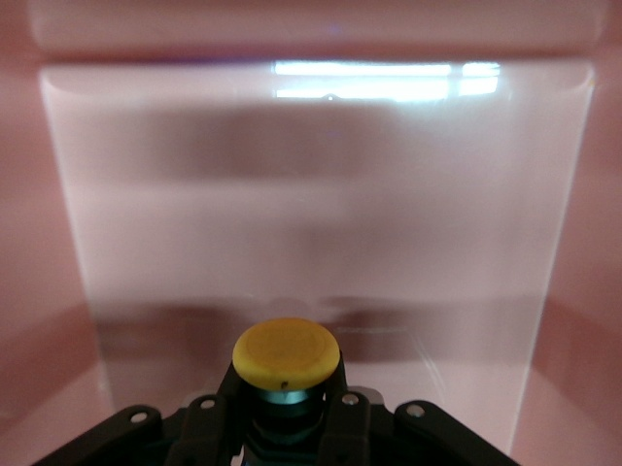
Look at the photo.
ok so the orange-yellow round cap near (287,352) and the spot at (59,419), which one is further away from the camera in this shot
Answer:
the spot at (59,419)
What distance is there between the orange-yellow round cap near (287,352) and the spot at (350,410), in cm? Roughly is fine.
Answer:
3cm
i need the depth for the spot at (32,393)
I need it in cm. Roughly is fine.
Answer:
16cm
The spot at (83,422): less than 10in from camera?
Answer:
yes
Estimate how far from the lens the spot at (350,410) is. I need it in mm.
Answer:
111mm
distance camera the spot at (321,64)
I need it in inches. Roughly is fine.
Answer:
6in
